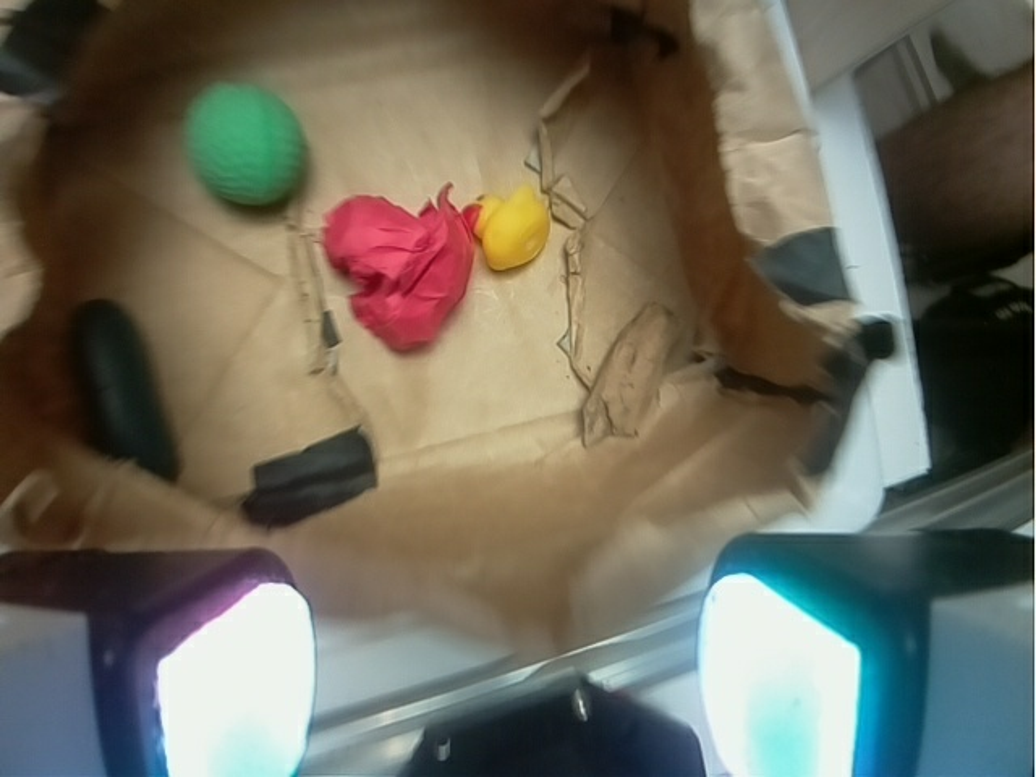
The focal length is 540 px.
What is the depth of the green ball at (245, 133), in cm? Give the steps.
Real size ~ 4.3 cm
Edge pixels: (245, 84), (245, 206)
Apparent size = 206 - 84 = 122 px
Depth = focal length * real size / apparent size = 540 * 4.3 / 122 = 19.0 cm
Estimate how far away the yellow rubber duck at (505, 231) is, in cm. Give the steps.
Real size ~ 3.2 cm
Edge pixels: (479, 241), (550, 216)
Apparent size = sqrt((550 - 479)**2 + (241 - 216)**2) = 75 px
Depth = focal length * real size / apparent size = 540 * 3.2 / 75 = 23.0 cm
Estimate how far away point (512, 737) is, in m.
0.206
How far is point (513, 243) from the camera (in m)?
0.218
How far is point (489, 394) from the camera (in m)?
0.228
